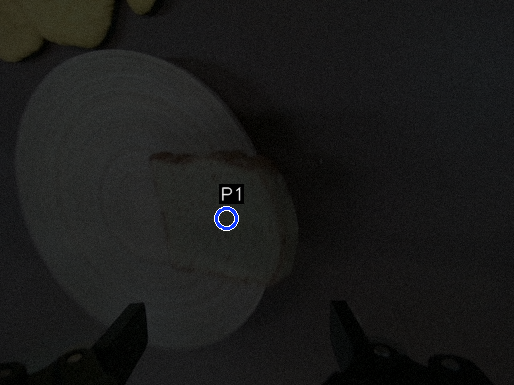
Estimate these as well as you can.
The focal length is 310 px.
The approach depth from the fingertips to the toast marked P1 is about 9.4 cm.
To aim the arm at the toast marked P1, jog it 1.5 cm to the left and 2.9 cm up.
